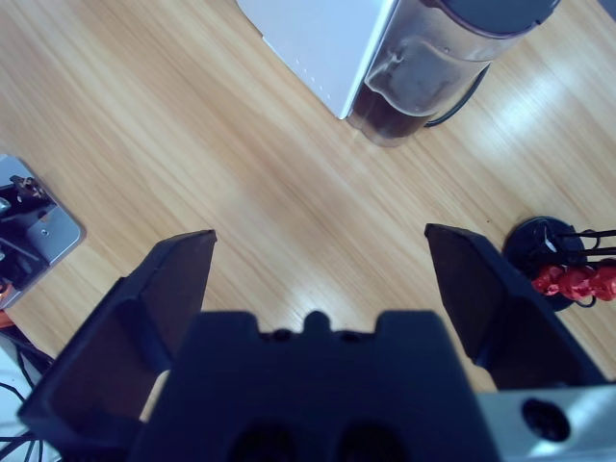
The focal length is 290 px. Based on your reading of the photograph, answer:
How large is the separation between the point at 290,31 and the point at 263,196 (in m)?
0.159

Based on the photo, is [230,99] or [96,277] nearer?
[96,277]

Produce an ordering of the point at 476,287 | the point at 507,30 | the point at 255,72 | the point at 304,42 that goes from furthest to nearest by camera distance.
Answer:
the point at 255,72 → the point at 304,42 → the point at 507,30 → the point at 476,287

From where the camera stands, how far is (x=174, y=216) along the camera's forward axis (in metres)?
0.295

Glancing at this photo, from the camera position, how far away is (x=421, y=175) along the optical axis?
0.330 meters

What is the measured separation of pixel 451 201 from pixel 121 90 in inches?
14.98

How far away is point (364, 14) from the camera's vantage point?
191mm

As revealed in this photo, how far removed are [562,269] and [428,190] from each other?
15.7cm

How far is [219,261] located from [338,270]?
126 mm

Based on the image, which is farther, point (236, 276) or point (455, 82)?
point (236, 276)

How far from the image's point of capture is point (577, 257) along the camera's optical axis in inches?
11.07

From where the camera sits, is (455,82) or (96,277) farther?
(96,277)

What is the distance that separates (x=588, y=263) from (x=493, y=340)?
269 mm

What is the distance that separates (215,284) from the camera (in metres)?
0.295

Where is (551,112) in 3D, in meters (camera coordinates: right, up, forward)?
(0.298, 0.168, 0.356)

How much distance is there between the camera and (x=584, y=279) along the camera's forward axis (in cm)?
26.1

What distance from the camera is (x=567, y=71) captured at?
14.30 inches

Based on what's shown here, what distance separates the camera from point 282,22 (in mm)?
269

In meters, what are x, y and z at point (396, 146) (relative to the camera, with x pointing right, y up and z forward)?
(0.091, 0.112, 0.327)

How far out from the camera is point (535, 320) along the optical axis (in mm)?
69

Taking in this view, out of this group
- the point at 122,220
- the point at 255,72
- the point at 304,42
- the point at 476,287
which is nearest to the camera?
the point at 476,287

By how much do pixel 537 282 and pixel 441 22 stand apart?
27.3 cm

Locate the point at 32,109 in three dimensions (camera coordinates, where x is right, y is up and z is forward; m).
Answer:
(-0.295, 0.141, 0.285)
